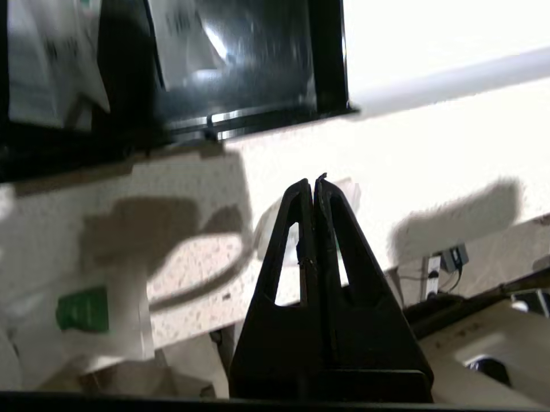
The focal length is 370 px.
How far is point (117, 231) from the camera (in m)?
0.242
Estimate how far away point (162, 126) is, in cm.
22.4
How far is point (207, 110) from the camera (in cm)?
22.9
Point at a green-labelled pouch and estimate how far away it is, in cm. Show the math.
Location: (86, 320)
Endpoints: (80, 290), (83, 331)
Size in pixels = sqrt((83 - 80)**2 + (331 - 290)**2) = 41 px
Physical size ~ 2.4 cm
Depth = focal length * physical size / size in pixels = 370 * 2.4 / 41 = 21.7 cm
